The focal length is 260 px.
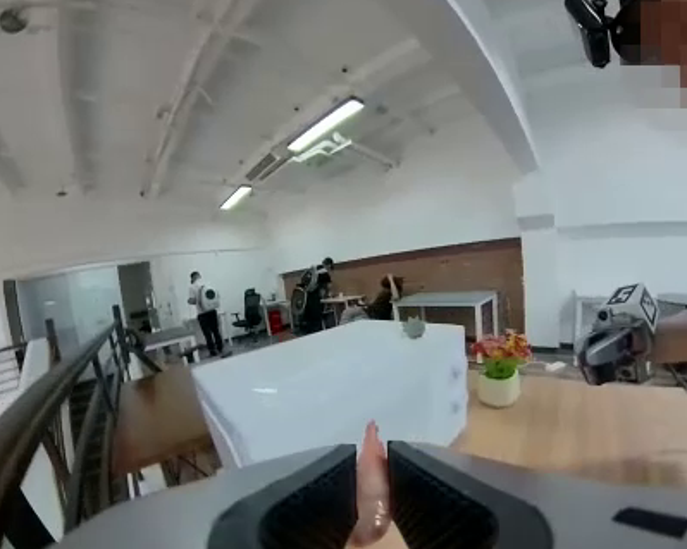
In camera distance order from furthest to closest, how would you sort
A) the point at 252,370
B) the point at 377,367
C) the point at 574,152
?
the point at 574,152 > the point at 252,370 > the point at 377,367

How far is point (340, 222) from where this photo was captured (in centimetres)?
484.9

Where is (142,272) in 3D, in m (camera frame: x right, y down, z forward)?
(-4.971, -0.180, 5.679)

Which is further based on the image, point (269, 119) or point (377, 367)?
point (269, 119)

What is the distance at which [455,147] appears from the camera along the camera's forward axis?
10.644 feet

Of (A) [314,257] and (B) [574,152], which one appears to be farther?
(A) [314,257]

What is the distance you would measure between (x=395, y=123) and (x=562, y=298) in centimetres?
308.3

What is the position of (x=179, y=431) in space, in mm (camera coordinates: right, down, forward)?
(-554, 496, 694)

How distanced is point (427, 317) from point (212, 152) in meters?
4.35

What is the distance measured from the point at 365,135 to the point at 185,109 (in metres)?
2.38

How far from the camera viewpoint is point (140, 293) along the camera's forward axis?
18.479ft

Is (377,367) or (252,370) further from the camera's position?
(252,370)

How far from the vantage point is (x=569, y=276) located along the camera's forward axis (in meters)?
2.38

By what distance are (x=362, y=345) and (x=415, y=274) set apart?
366.5 cm

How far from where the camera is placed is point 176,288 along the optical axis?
5105mm

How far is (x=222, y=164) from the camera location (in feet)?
14.47

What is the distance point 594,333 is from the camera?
32.2 centimetres

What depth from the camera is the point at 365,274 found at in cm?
463.9

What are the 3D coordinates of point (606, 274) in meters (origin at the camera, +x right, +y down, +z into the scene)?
(2.868, -0.110, 2.077)

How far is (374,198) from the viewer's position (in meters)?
4.27

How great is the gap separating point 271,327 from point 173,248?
2.76 meters

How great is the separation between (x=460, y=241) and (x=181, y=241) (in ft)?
17.74

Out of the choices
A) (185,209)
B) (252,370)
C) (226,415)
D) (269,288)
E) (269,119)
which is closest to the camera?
(226,415)
